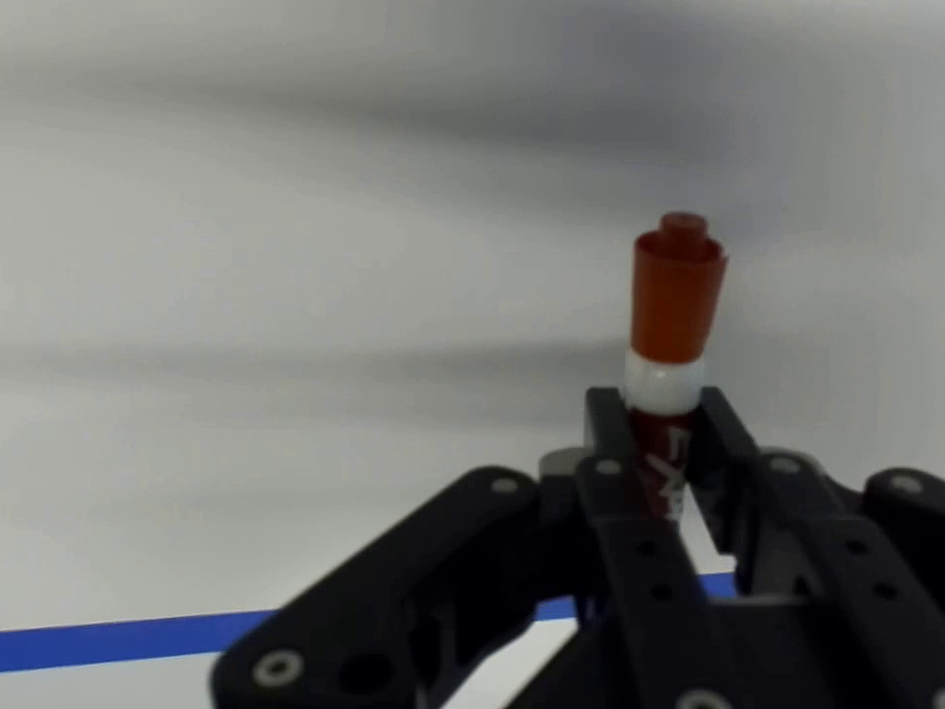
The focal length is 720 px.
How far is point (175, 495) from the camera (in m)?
0.211
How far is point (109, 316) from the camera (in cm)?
17.2
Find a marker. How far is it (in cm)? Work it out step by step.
Location: (678, 257)
Edges: (626, 356), (704, 370)
Size in the image = sqrt((704 - 626)^2 + (370 - 356)^2) = 79 px
Physical size: about 1.7 cm
Distance from the camera = focal length * physical size / size in the image = 720 * 1.7 / 79 = 15.5 cm
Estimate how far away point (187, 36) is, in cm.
13.9
